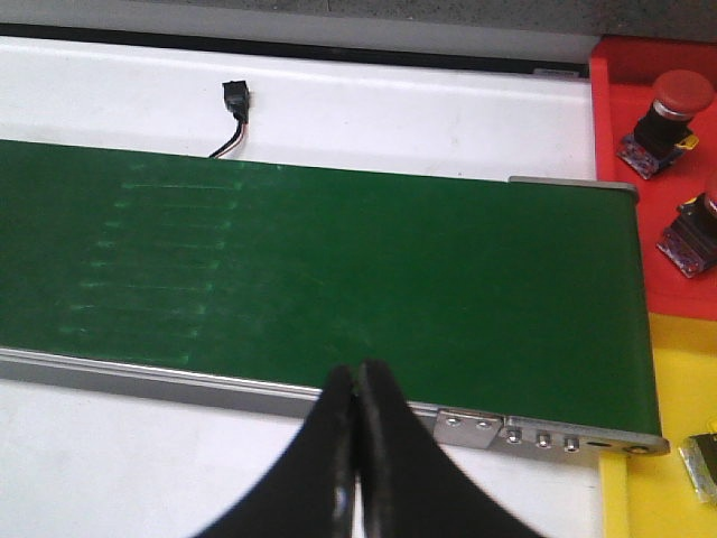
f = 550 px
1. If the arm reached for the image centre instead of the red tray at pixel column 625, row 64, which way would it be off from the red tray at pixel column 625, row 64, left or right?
left
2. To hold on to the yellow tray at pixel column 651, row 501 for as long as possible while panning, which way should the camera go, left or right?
right
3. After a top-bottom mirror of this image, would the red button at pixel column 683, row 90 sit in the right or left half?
right
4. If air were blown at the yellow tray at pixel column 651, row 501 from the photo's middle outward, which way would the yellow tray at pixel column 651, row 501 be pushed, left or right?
right
